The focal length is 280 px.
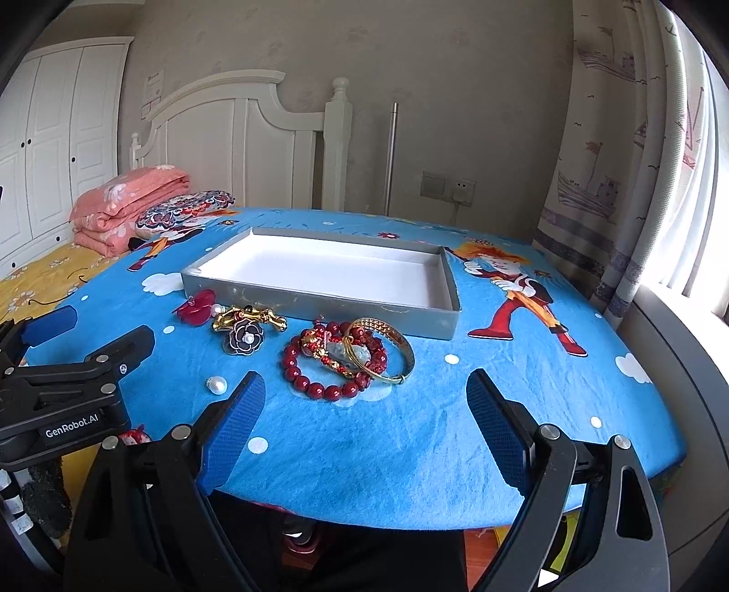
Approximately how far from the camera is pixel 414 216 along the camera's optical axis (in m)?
0.916

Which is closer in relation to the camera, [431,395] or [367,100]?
[431,395]

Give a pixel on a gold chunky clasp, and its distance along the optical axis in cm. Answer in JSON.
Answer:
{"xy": [248, 316], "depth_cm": 23.8}

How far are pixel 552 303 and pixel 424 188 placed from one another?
2.129 feet

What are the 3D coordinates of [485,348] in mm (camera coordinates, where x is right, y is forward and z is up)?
(111, 245, -44)

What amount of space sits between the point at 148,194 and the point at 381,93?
1027mm

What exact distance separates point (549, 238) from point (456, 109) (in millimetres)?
504

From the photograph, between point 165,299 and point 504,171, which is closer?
point 165,299

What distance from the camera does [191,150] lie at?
1014 millimetres

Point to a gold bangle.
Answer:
[387, 348]

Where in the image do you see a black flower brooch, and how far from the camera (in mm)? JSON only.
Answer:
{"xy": [244, 342], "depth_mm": 218}

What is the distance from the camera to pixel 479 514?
4.52 inches

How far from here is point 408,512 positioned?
11.9 centimetres

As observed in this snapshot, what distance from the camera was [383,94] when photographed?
749mm

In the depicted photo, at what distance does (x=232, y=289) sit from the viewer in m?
0.257

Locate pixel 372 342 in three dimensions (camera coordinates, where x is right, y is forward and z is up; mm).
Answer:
(4, 222, -33)

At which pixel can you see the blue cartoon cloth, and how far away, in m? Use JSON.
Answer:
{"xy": [410, 432], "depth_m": 0.167}

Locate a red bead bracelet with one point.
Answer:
(328,364)

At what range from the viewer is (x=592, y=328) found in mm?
286

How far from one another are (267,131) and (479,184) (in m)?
0.788

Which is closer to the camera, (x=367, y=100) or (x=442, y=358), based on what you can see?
(x=442, y=358)

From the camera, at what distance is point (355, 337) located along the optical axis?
0.752 feet

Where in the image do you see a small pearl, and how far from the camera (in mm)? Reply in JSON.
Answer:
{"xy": [217, 385], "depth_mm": 177}
